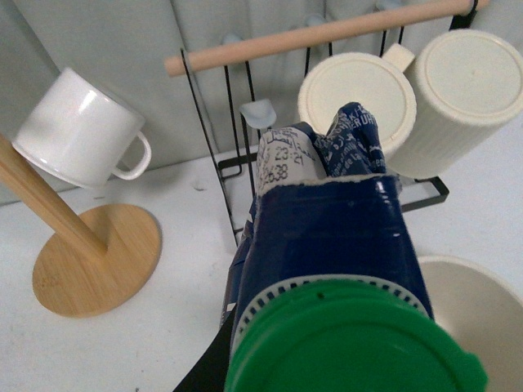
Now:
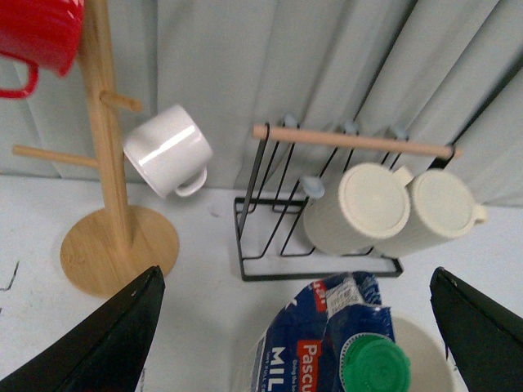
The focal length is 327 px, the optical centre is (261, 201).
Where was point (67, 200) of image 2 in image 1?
[40, 219]
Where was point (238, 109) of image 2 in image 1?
[161, 50]
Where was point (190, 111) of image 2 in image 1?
[105, 73]
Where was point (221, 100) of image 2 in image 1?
[133, 46]
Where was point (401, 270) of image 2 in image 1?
[447, 192]
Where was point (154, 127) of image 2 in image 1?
[42, 109]
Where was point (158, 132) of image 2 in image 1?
[47, 113]
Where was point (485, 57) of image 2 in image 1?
out of view
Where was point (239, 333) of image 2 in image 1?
hidden
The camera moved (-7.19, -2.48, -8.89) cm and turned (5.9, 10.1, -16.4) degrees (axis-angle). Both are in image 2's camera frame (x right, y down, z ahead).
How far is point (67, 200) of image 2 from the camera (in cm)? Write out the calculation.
In image 1: (40, 219)
Lens distortion: small
Without the rotation = (40, 219) rotated by (-5.9, -10.1, 16.4) degrees = (-56, 176)
Disparity in x = -56 − 67 = -123 px
Pixels from centre = -56 − 261 = -317 px
Depth = (focal length × move right − pixels from centre × move ahead) / disparity = (327 × (-7.19) − (-317) × (-8.89)) / (-123) = (-2351.13 − 2818.13) / (-123) = -5169.26 / (-123) = 42.0 cm
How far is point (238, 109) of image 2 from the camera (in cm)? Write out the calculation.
In image 1: (161, 50)
Lens distortion: small
Without the rotation = (161, 50) rotated by (-5.9, -10.1, 16.4) degrees = (145, 51)
Disparity in x = 145 − 238 = -93 px
Pixels from centre = 145 − 261 = -116 px
Depth = (focal length × move right − pixels from centre × move ahead) / disparity = (327 × (-7.19) − (-116) × (-8.89)) / (-93) = (-2351.13 − 1031.24) / (-93) = -3382.37 / (-93) = 36.4 cm
